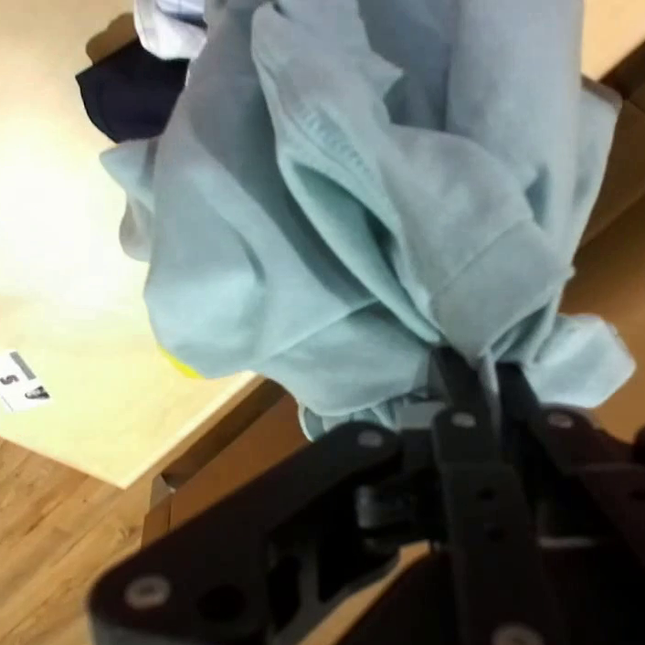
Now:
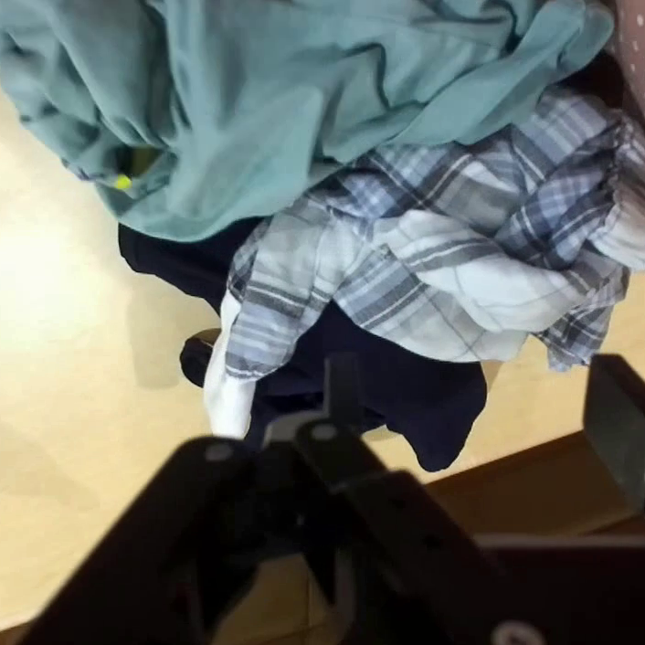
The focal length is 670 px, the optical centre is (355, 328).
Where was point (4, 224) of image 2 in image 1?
[8, 146]
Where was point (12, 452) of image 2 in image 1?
[96, 326]
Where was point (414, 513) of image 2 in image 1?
on the gripper
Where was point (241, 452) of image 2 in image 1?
on the gripper
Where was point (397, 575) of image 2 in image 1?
on the gripper
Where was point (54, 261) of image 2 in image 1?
[57, 162]
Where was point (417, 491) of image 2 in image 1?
on the gripper
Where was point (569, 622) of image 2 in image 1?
on the gripper
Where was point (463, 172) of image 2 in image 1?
out of view
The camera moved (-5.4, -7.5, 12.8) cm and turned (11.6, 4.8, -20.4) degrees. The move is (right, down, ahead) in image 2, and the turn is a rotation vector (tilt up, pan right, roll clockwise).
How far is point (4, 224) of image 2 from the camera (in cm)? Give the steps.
Same point in image 1: (8, 146)
Lens distortion: small
Without the rotation = (8, 146) rotated by (-11.6, -4.8, 20.4) degrees = (17, 162)
Disparity in y = 162 − 224 = -62 px
Pixels from centre = 162 − 328 = -166 px
Depth = (focal length × move down − pixels from centre × move ahead) / disparity = (670 × (-7.5) − (-166) × 12.8) / (-62) = (-5025 − (-2124.8)) / (-62) = -2900.2 / (-62) = 46.8 cm
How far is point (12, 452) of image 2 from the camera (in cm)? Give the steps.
Same point in image 1: (96, 326)
Lens distortion: small
Without the rotation = (96, 326) rotated by (-11.6, -4.8, 20.4) degrees = (22, 358)
Disparity in y = 358 − 452 = -94 px
Pixels from centre = 358 − 328 = 30 px
Depth = (focal length × move down − pixels from centre × move ahead) / disparity = (670 × (-7.5) − 30 × 12.8) / (-94) = (-5025 − 384) / (-94) = -5409 / (-94) = 57.5 cm
